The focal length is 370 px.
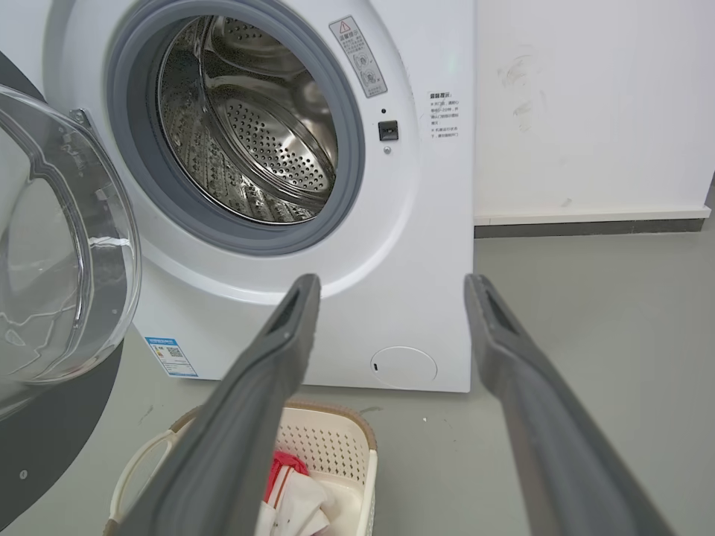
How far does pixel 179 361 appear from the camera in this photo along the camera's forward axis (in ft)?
2.468

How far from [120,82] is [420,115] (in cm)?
38.1

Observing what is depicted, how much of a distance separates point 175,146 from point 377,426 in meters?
0.572

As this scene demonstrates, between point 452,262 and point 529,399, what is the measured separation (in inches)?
16.82

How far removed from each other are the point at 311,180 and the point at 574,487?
2.776ft

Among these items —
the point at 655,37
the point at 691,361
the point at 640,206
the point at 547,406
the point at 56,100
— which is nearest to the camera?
the point at 547,406

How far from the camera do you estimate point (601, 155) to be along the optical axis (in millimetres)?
904

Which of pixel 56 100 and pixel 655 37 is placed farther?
pixel 655 37

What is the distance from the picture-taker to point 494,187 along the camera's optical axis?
101.6 cm

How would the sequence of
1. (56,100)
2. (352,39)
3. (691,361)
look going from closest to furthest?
(352,39) → (56,100) → (691,361)

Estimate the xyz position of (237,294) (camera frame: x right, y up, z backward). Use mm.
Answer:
(-198, -42, -618)

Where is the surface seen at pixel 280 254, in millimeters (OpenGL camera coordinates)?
(-117, 21, -567)

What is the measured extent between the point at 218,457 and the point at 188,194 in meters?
0.604

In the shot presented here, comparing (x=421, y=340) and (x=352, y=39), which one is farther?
(x=421, y=340)

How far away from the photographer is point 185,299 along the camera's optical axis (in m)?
0.642

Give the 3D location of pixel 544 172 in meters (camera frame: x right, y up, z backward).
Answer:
(0.511, 0.265, -0.963)

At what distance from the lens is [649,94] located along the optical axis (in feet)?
2.646

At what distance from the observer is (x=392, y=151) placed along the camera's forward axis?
0.438 meters

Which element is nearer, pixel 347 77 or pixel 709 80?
pixel 347 77

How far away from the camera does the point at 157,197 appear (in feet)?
1.838

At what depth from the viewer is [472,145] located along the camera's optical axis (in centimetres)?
39.8

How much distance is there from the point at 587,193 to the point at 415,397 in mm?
748

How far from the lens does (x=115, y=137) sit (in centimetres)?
51.4
